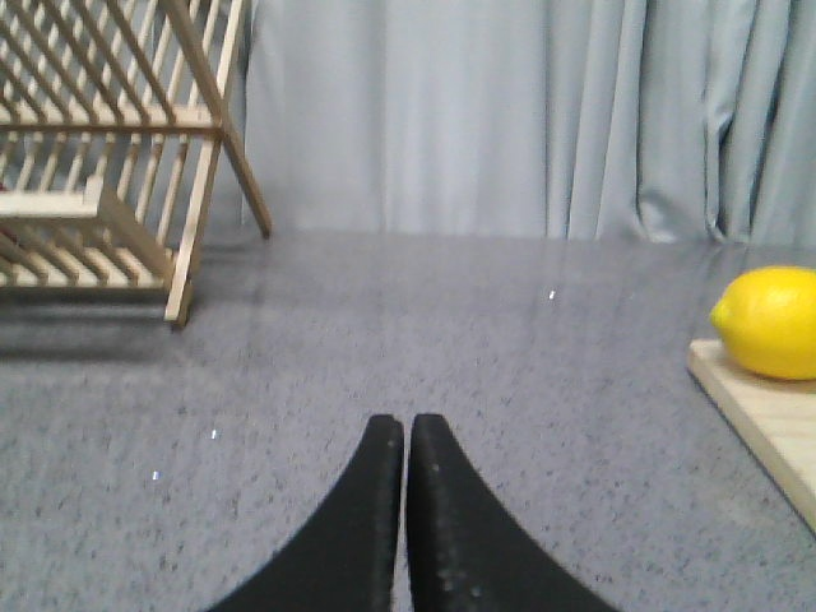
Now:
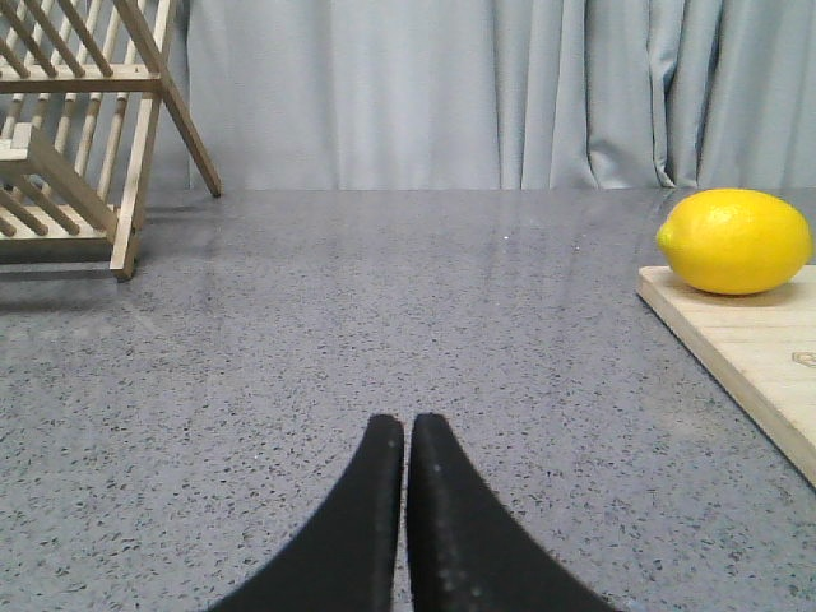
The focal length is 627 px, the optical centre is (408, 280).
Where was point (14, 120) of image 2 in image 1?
[82, 161]
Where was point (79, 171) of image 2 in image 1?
[140, 215]
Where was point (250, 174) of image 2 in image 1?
[299, 213]
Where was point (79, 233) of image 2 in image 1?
[139, 280]
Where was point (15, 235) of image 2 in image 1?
[79, 279]
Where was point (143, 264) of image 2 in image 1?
[196, 310]
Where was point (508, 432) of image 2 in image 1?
[554, 528]
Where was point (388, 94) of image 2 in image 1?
[437, 140]
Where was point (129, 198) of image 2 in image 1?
[186, 245]
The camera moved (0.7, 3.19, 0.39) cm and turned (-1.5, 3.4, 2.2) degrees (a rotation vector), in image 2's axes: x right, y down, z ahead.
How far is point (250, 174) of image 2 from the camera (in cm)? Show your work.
Match in image 1: (299, 213)
Lens distortion: small
Without the rotation = (299, 213) rotated by (1.5, -3.4, -2.2) degrees = (257, 200)
Shift in y = 200 − 174 = 26 px
Pixels from centre = 200 − 280 = -80 px
Depth = (focal length × move down − pixels from centre × move ahead) ÷ shift = (627 × 3.19 − (-80) × 0.39) ÷ 26 = (2000.13 − (-31.2)) ÷ 26 = 2031.33 ÷ 26 = 78.1 cm
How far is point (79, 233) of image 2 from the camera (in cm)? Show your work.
Match in image 1: (139, 280)
Lens distortion: small
Without the rotation = (139, 280) rotated by (1.5, -3.4, -2.2) degrees = (94, 275)
Shift in y = 275 − 233 = 42 px
Pixels from centre = 275 − 280 = -5 px
Depth = (focal length × move down − pixels from centre × move ahead) ÷ shift = (627 × 3.19 − (-5) × 0.39) ÷ 42 = (2000.13 − (-1.95)) ÷ 42 = 2002.08 ÷ 42 = 47.7 cm
